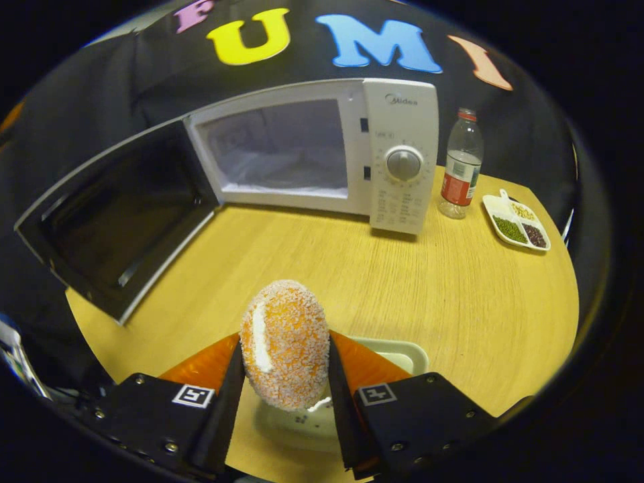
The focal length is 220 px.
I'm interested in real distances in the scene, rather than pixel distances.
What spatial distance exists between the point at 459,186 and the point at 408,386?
0.355 meters

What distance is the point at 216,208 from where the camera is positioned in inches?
15.76

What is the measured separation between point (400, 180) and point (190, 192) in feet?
1.158

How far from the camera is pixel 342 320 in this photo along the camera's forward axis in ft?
0.742

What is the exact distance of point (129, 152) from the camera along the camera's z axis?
0.191 metres

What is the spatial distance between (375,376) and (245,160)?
0.386 meters

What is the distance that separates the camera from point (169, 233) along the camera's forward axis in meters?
0.303

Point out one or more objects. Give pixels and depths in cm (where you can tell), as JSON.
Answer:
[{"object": "small white divided dish", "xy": [514, 221]}, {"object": "clear plastic bottle", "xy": [461, 168]}, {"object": "microwave oven", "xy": [401, 154], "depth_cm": 22.0}]

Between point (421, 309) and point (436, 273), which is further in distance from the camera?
point (436, 273)

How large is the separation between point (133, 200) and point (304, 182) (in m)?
0.289

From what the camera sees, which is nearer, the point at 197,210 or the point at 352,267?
the point at 352,267

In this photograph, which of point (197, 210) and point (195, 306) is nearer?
point (195, 306)

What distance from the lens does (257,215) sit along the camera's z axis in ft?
1.299

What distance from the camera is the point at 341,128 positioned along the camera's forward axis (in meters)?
0.257

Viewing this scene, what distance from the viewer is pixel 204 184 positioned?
1.176 ft

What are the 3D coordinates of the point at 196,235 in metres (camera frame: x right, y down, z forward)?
(-0.239, -0.015, 0.364)

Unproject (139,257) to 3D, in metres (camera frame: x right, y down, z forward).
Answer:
(-0.286, 0.029, 0.250)

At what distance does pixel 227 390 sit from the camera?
2.61 inches
